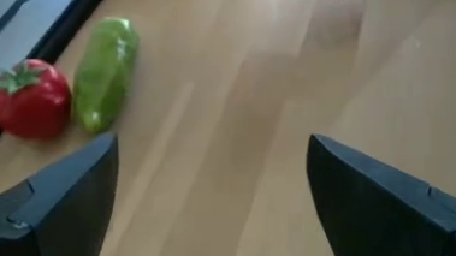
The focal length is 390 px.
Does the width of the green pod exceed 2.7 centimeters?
yep
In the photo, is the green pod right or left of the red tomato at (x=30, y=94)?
right
